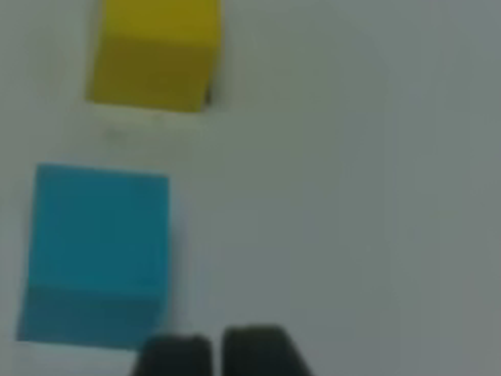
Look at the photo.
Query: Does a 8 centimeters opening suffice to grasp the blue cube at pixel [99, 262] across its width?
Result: Yep
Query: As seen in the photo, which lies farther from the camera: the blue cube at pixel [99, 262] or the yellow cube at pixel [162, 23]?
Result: The more distant is the yellow cube.
